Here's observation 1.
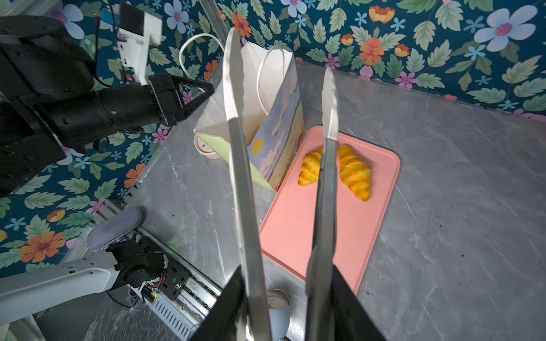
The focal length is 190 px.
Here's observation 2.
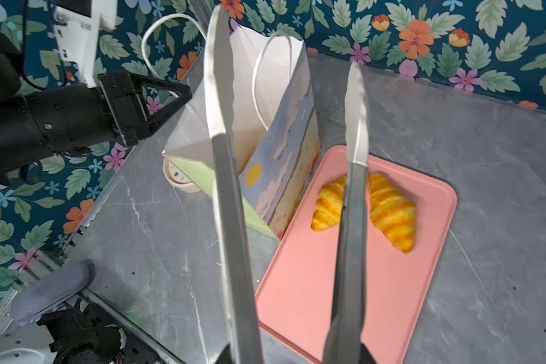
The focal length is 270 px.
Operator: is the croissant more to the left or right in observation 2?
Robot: right
